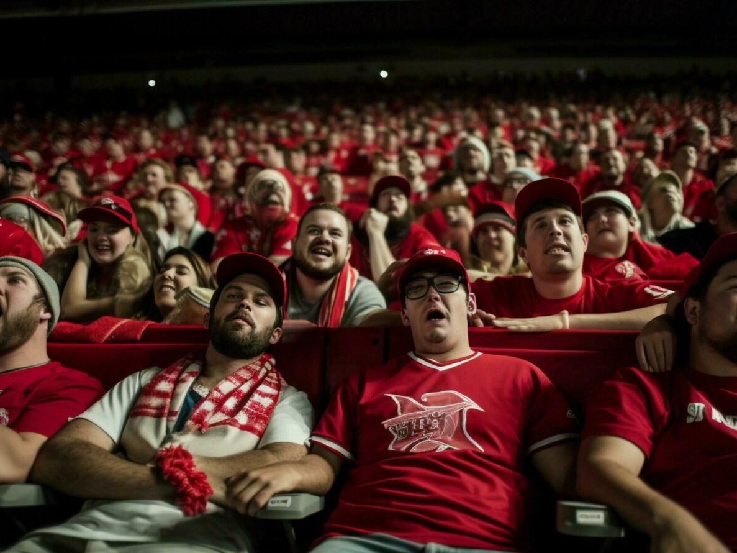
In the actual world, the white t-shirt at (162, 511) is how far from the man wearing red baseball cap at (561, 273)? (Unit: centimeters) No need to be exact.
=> About 116 cm.
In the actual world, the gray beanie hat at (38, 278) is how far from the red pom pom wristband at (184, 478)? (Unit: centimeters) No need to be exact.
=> About 80 cm.
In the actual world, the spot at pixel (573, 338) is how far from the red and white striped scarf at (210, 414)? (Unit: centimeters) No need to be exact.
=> About 86 cm.
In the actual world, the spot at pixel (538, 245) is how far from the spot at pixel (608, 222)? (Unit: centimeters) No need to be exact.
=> About 56 cm.
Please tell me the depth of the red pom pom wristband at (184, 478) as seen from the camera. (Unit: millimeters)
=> About 1132 mm.
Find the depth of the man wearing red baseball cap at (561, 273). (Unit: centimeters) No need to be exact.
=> About 173 cm.
